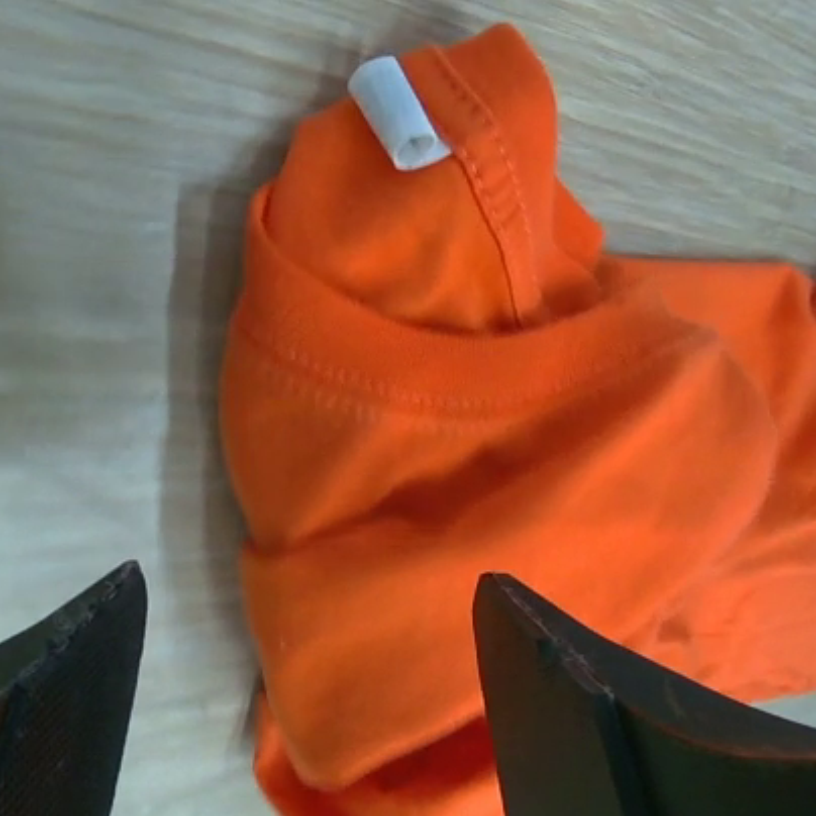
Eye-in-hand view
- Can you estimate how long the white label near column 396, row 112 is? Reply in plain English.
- My estimate is 2.4 centimetres.
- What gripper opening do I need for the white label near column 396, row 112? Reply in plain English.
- I'd estimate 1.1 centimetres.
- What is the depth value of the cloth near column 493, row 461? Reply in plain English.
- The camera is 19.0 centimetres from the cloth near column 493, row 461.
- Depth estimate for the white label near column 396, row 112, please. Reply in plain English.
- Maybe 15.6 centimetres.
